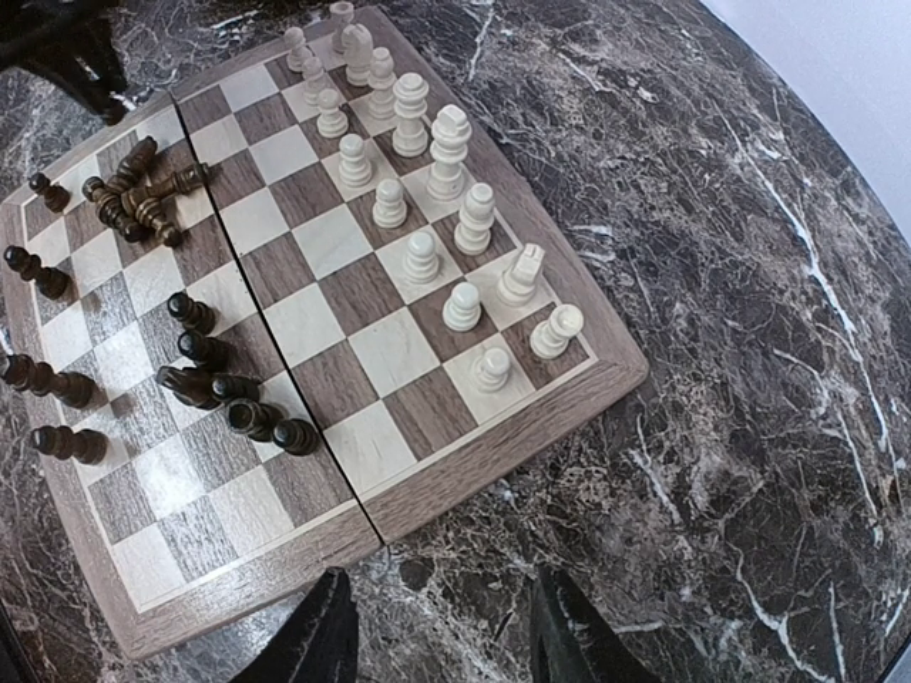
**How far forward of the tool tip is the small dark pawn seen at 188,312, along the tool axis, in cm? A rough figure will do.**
11 cm ahead.

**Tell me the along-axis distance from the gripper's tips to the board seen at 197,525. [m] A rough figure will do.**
About 0.07 m, forward only.

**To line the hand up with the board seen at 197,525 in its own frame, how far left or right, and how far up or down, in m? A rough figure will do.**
Move 0.11 m left and 0.06 m down.

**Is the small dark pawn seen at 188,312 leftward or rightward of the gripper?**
That's left.

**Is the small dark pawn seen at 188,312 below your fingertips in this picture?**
No.

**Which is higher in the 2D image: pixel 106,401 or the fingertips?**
In the 2D image, pixel 106,401 appears higher than the fingertips.

